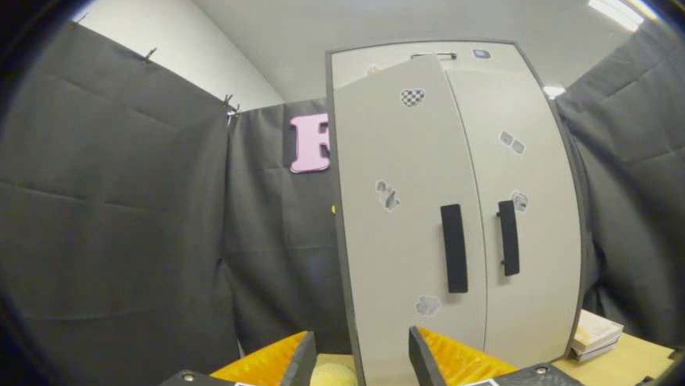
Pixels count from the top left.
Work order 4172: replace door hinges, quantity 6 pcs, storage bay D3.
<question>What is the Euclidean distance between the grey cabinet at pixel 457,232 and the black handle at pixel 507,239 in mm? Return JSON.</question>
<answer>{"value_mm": 99}</answer>
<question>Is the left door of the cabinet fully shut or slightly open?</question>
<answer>The left door is slightly open.</answer>
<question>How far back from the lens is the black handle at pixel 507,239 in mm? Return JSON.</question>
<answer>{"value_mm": 344}</answer>
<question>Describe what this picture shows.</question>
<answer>A wide-angle view shows a pale two-door cabinet with black handles and stickers, surrounded by dark curtains, with a pink letter hanging behind it and orange-padded gripper fingers at the bottom.</answer>
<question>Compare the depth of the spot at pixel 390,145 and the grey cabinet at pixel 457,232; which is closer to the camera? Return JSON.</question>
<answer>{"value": "grey cabinet at pixel 457,232"}</answer>
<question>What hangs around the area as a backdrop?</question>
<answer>Dark grey or black fabric curtains</answer>
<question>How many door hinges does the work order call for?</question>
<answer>The work order calls for 6 pcs.</answer>
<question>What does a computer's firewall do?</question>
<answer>A firewall monitors network traffic and blocks connections that its rules don't allow.</answer>
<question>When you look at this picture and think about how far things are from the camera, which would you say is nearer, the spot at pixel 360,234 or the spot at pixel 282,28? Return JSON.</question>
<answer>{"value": "spot at pixel 360,234"}</answer>
